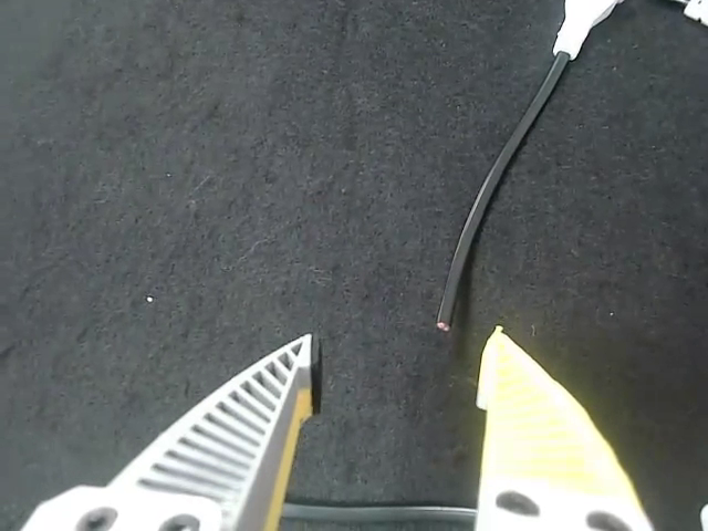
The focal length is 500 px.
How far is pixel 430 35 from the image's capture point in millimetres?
219

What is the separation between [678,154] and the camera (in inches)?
7.26

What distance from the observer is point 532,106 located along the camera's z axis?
0.200 metres

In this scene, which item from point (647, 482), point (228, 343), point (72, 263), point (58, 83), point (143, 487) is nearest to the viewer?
point (143, 487)

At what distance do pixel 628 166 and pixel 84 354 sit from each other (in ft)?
0.715

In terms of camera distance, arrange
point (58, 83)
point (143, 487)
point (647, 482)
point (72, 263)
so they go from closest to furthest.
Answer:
point (143, 487) < point (647, 482) < point (72, 263) < point (58, 83)

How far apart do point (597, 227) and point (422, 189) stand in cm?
6.4

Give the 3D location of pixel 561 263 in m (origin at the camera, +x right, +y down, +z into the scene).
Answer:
(0.077, 0.001, 0.179)

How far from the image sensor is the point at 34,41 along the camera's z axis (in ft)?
0.846

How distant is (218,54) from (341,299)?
0.133 m

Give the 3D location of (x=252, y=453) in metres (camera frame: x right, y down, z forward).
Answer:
(-0.015, 0.033, 0.087)

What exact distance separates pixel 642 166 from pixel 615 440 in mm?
98

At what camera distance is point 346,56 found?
0.223 meters

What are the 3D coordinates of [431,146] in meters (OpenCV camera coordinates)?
(0.036, -0.045, 0.202)

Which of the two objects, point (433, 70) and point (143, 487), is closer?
point (143, 487)

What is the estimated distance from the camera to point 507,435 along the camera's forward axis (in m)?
0.094

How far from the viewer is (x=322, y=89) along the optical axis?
0.720 feet

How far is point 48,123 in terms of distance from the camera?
238 mm

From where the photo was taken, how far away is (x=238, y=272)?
198 mm

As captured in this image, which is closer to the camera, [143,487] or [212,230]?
[143,487]

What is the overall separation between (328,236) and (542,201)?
3.20 inches

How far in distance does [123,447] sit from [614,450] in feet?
0.545

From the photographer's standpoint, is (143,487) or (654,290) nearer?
(143,487)
